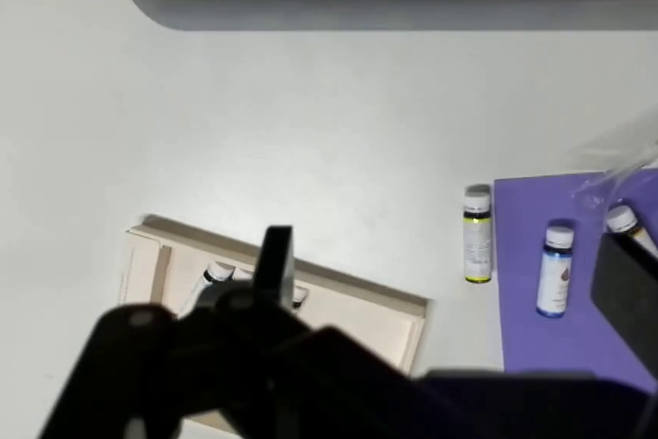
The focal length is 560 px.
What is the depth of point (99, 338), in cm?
10.2
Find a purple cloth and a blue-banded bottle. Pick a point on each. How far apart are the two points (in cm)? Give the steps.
Purple cloth: at (528, 349), depth ≈ 52.3 cm
Blue-banded bottle: at (553, 274), depth ≈ 48.1 cm
Gap across the image ≈ 7.6 cm
Depth gap = 52.3 − 48.1 = 4.2 cm
Total distance = √(gap across the image² + depth gap²) = √(7.6² + 4.2²) = 8.7 cm
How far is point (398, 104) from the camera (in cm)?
49.0
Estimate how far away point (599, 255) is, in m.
0.159
